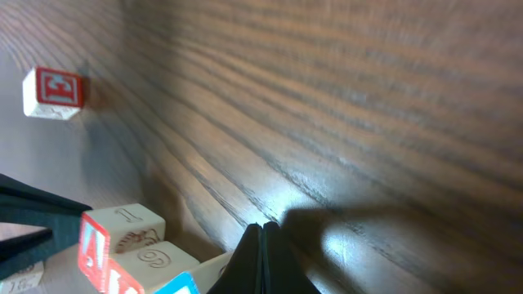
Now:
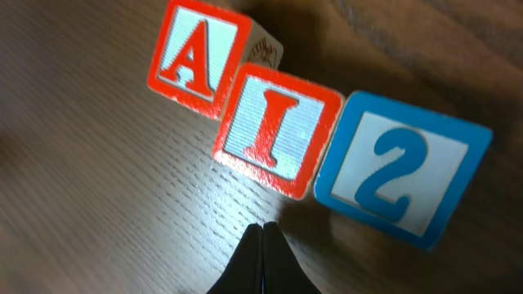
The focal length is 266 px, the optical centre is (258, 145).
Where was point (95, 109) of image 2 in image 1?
hidden
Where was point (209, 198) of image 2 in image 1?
out of view
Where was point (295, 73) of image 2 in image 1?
[171, 239]
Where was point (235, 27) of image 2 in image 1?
[104, 237]
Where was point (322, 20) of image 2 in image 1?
[181, 207]
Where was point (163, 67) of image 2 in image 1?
[84, 248]
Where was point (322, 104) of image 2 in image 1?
out of view
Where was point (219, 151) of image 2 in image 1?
out of view
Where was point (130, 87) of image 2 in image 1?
hidden
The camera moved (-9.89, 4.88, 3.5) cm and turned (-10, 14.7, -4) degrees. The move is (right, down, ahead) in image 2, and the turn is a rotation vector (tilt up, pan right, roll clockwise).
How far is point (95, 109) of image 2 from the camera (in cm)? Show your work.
Same point in image 1: hidden, so can't triangulate
Depth by eye ≈ 13.8 cm
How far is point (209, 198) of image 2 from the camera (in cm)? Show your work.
Same point in image 1: out of view, so can't triangulate
Depth by eye ≈ 11.6 cm
